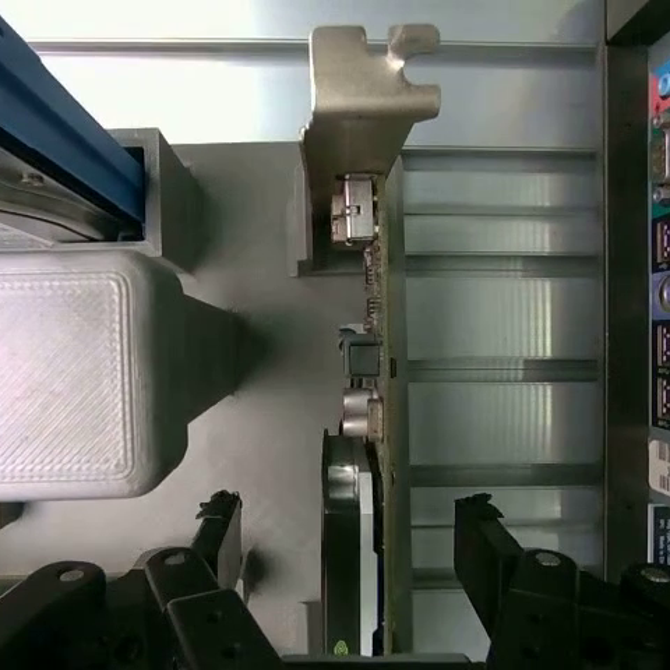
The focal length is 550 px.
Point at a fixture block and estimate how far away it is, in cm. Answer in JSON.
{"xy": [27, 369], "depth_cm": 6.1}
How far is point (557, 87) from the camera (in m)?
0.21
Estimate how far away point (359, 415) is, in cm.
13.4
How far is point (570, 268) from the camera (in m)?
0.21
